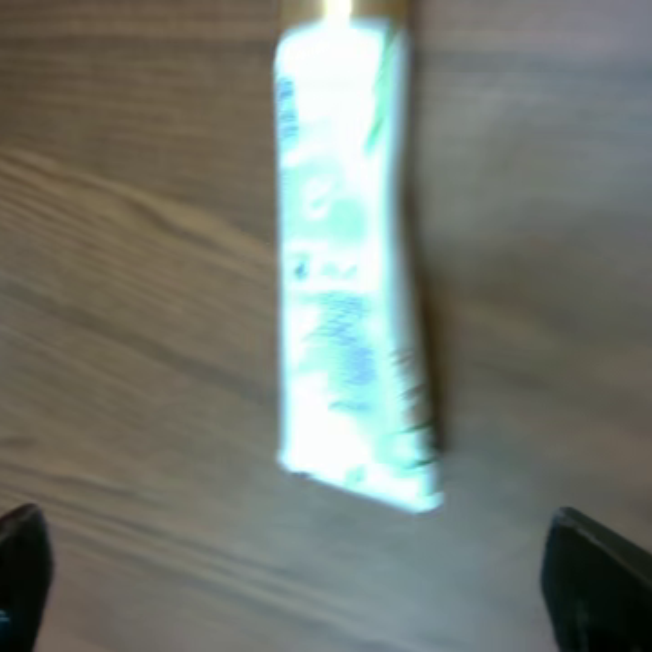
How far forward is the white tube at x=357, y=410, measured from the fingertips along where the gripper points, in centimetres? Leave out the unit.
13.3

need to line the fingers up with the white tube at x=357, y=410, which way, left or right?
right

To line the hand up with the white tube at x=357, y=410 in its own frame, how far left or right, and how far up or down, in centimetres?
right 2.5; down 6.1

